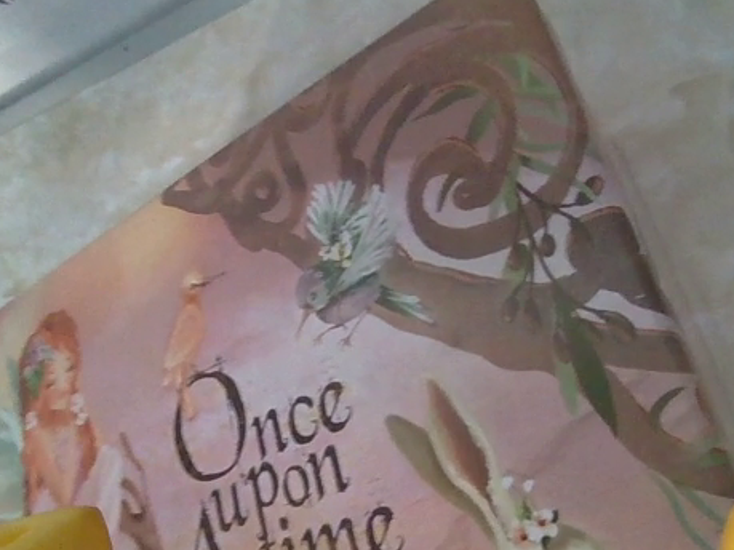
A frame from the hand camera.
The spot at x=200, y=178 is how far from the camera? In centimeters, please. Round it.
18 centimetres.

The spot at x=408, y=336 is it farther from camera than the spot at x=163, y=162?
No.

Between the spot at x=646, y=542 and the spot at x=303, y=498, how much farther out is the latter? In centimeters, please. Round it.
4 centimetres.

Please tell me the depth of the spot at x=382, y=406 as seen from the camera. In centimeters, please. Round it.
13 centimetres.

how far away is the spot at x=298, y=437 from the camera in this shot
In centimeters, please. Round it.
14 centimetres.

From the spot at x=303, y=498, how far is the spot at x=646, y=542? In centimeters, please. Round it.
7 centimetres.

